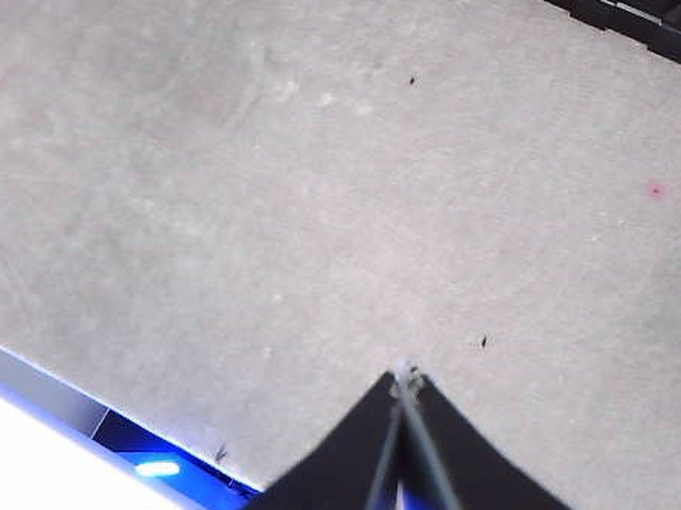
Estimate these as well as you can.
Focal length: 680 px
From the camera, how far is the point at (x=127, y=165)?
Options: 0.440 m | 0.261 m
0.440 m

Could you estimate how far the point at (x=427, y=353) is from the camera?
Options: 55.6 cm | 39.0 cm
39.0 cm

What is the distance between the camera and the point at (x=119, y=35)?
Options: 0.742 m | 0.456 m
0.456 m

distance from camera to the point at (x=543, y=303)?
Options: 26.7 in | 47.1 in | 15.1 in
15.1 in

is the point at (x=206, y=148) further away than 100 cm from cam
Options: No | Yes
No

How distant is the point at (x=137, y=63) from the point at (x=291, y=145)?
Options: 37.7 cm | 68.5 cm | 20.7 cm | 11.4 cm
11.4 cm

